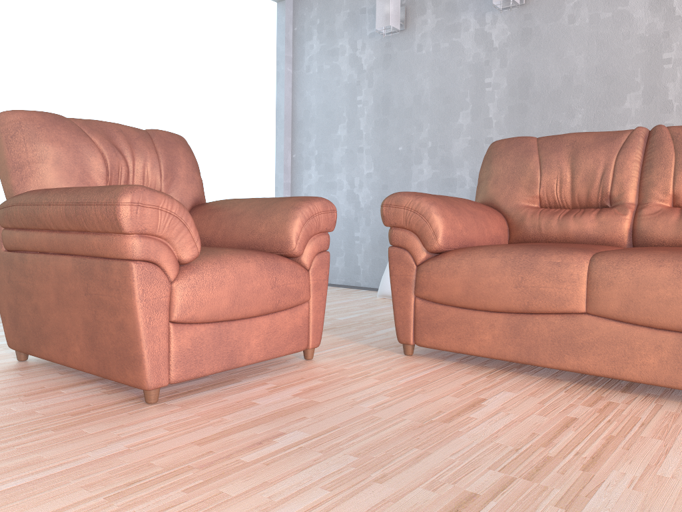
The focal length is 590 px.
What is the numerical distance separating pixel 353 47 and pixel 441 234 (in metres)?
2.81

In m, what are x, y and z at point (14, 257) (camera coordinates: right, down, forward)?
(-1.10, 0.00, 1.99)

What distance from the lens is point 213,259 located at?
72.8 inches

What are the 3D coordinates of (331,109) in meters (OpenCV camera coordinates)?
(-0.08, -1.17, 4.72)

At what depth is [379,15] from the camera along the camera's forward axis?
4201 mm

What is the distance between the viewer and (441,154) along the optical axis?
163 inches

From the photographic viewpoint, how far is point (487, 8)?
12.8ft

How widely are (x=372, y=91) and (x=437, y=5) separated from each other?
2.46 feet

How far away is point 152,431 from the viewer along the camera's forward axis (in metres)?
1.48

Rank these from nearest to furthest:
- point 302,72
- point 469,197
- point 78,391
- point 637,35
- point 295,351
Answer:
1. point 78,391
2. point 295,351
3. point 637,35
4. point 469,197
5. point 302,72

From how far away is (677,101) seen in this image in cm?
325

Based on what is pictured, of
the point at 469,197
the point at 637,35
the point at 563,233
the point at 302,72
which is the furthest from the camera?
the point at 302,72

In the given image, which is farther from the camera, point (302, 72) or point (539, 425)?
point (302, 72)

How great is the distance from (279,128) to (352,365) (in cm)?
318

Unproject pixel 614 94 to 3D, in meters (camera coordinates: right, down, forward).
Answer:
(1.59, -0.94, 3.44)

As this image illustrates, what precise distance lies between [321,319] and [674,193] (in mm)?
1490

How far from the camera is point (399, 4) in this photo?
13.9 ft

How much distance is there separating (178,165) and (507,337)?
58.8 inches

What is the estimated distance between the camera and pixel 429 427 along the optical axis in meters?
1.55

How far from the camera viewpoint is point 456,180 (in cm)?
408

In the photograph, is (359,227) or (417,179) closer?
(417,179)

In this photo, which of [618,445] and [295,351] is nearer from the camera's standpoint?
[618,445]

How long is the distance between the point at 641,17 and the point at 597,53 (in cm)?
28
